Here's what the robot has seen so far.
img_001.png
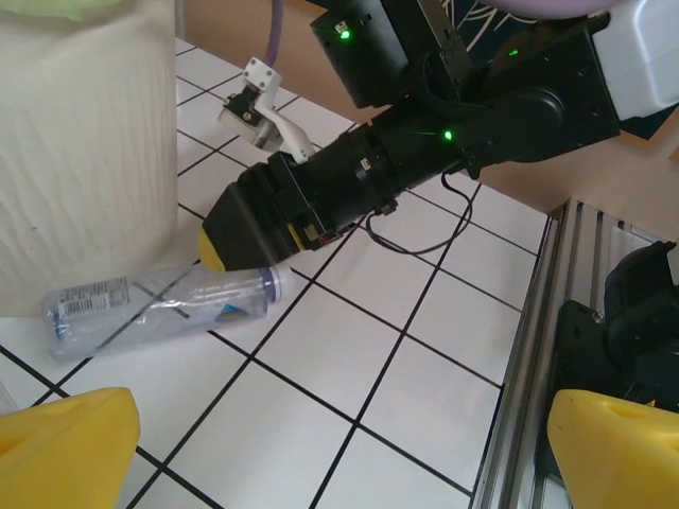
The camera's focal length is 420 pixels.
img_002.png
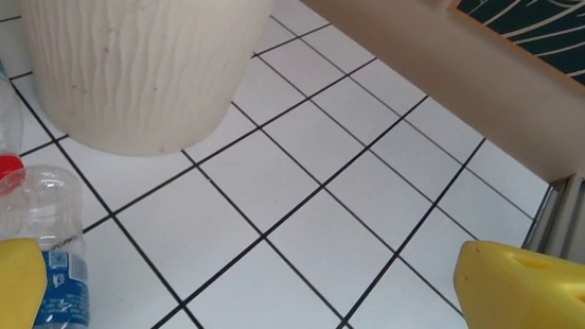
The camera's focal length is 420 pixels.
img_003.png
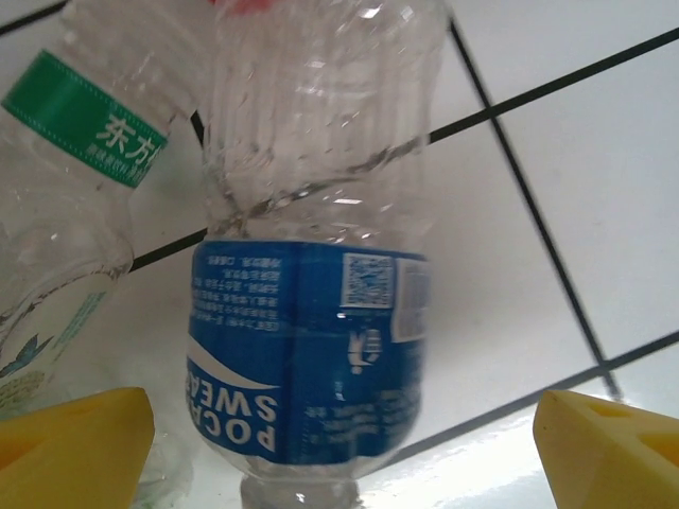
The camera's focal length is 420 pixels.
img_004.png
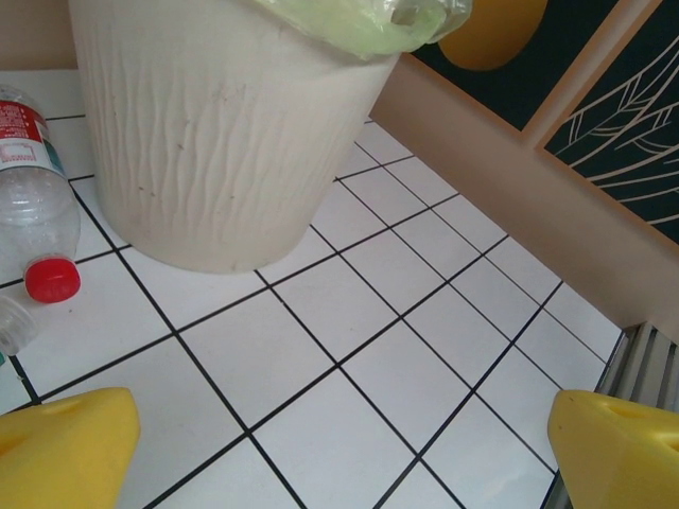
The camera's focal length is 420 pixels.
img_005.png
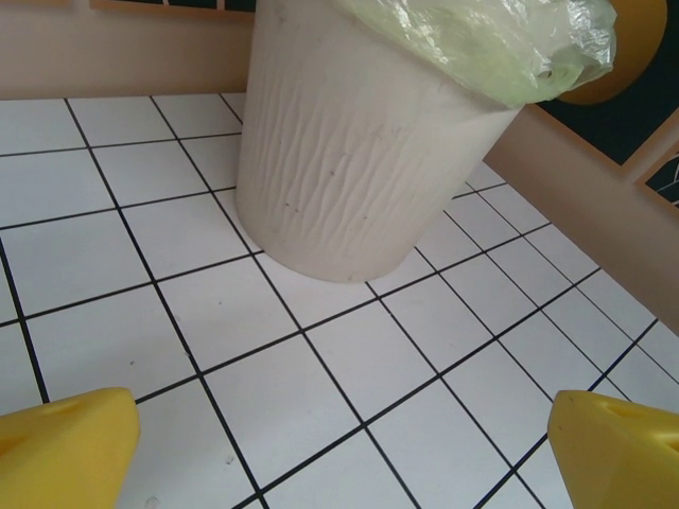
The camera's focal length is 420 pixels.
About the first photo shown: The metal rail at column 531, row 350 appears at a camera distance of 0.405 meters.
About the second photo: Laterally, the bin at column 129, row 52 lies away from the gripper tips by 0.090 meters left.
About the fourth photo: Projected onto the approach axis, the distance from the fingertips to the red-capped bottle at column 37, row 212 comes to 0.251 meters.
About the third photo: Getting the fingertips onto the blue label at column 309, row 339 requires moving 0.007 meters left, 0.019 meters up and 0.001 meters forward.
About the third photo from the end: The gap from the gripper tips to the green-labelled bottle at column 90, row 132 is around 0.095 meters.
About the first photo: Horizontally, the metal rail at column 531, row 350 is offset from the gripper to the right.
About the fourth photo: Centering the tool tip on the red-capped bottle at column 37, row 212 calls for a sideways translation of 0.249 meters left.
